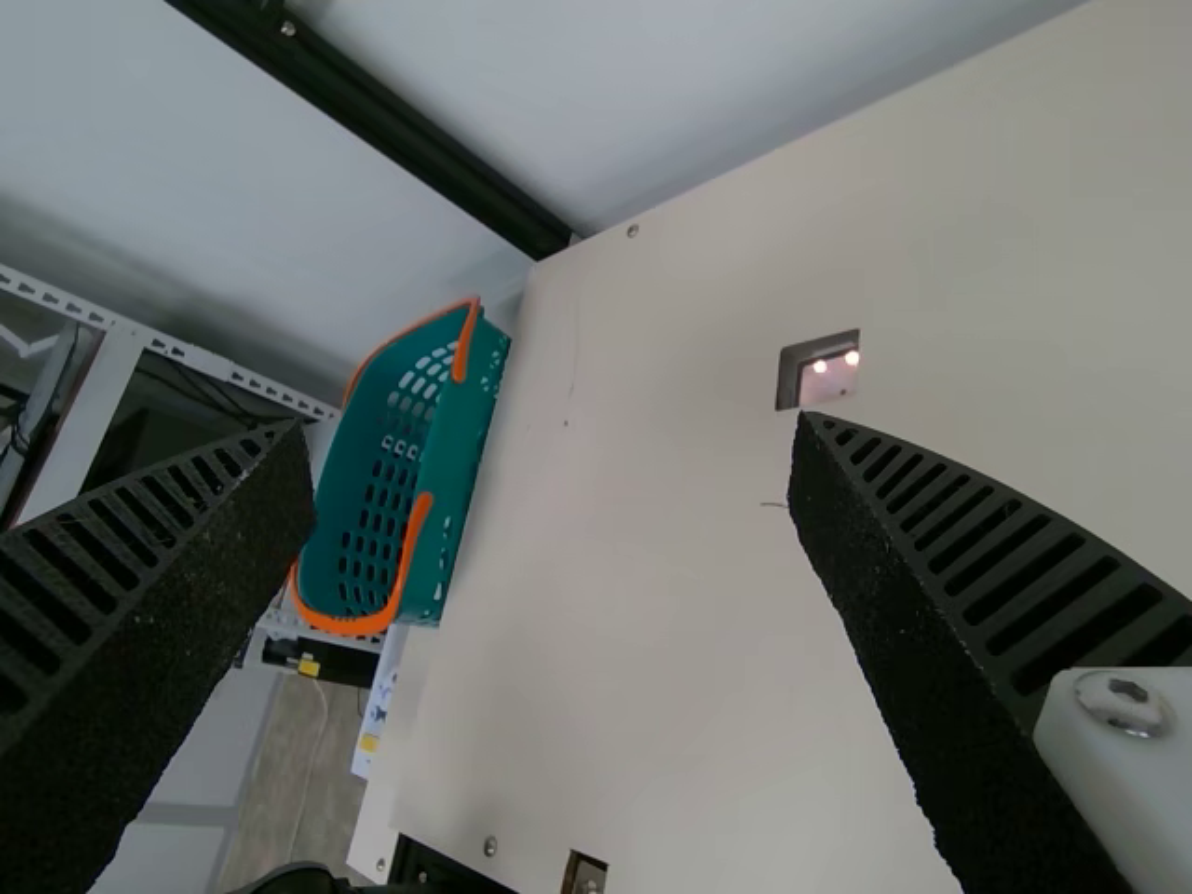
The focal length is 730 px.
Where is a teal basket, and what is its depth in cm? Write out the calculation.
Position in the image: (375, 567)
Opposite edges: (354, 636), (447, 310)
Span in the image = sqrt((447 - 354)**2 + (636 - 310)**2) = 339 px
Actual span ~ 38.6 cm
Depth = focal length * actual span / span in the image = 730 * 38.6 / 339 = 83.1 cm
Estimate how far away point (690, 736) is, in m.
0.47
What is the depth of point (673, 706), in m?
0.49
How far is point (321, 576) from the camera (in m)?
0.88
